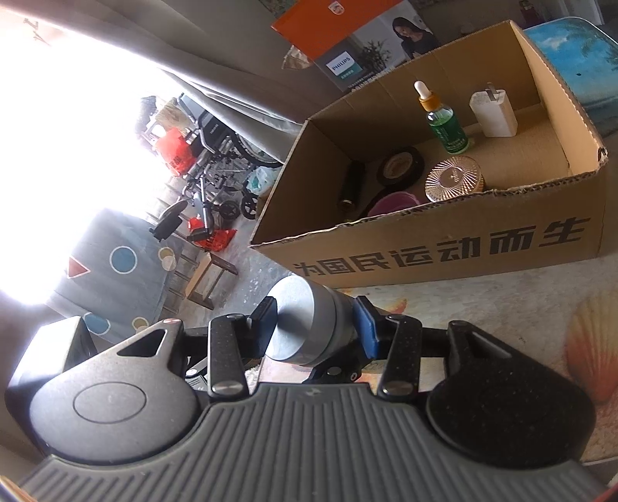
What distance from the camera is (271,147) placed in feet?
4.913

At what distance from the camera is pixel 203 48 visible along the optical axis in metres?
1.095

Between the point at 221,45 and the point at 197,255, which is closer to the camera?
the point at 221,45

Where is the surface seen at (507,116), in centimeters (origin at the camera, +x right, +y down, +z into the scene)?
(21.2, -13.3, 24.4)

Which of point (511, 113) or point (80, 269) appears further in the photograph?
point (80, 269)

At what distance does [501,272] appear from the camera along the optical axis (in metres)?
0.209

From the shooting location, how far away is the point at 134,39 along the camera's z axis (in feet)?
3.072

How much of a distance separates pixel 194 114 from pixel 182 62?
0.969m

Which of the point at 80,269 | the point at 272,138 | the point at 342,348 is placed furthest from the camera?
the point at 80,269

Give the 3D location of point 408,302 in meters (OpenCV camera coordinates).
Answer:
(0.092, 0.063, 0.266)

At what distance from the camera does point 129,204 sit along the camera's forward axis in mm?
2011

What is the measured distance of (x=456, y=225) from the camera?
6.55 inches

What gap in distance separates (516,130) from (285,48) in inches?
59.70

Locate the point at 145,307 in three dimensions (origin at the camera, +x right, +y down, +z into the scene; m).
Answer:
(-1.356, 0.568, 1.996)

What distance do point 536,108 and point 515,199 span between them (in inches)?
9.49

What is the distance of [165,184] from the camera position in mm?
2225

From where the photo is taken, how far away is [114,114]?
1.819 metres

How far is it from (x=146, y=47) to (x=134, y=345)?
1.493 meters

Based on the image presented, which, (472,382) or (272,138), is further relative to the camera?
(272,138)

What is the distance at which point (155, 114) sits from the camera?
2072 millimetres

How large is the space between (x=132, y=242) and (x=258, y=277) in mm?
1281

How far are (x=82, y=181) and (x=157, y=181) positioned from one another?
0.689 m

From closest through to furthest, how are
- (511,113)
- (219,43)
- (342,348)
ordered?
(342,348) → (511,113) → (219,43)
